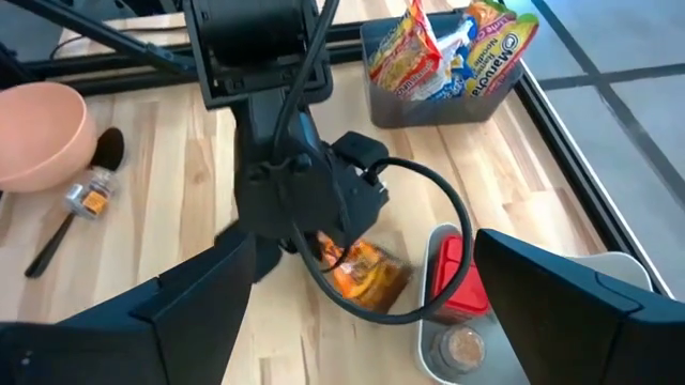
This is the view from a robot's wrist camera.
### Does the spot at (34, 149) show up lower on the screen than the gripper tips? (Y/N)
N.

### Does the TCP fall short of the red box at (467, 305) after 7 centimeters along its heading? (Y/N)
Y

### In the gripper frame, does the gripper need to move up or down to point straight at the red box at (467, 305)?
In the gripper frame, pointing straight at the red box at (467, 305) requires the gripper to move down.

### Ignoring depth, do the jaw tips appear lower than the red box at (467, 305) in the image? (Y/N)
N.

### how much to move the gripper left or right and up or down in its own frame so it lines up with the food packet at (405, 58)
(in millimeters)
The gripper should go 68 millimeters right and 58 millimeters up.

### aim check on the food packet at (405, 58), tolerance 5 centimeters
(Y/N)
N

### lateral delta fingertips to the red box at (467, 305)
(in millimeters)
Something like 95 millimeters right.

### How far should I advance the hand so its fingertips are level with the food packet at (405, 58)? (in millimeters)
Roughly 365 millimeters.

